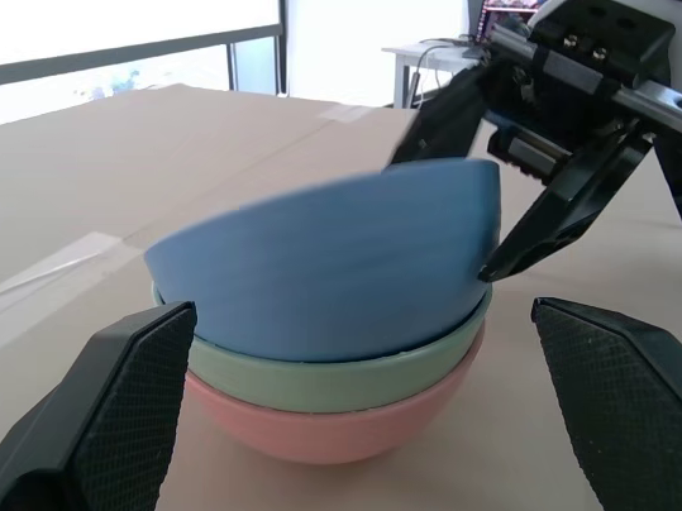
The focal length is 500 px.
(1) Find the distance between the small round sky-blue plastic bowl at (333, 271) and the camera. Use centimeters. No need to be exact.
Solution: 13
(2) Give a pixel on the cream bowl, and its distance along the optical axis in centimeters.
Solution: cream bowl not found
